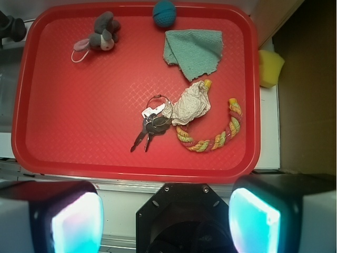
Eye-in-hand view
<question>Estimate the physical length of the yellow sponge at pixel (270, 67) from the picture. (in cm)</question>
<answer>5.6 centimeters</answer>
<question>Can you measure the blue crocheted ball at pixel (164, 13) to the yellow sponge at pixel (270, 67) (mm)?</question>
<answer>185 millimeters</answer>
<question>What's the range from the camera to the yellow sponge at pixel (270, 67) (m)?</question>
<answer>0.257 meters</answer>
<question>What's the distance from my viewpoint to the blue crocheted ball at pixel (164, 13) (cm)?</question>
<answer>26.3 centimeters</answer>
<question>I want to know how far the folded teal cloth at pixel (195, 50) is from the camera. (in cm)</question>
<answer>26.6 centimeters</answer>
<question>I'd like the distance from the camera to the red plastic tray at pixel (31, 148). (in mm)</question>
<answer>274 millimeters</answer>
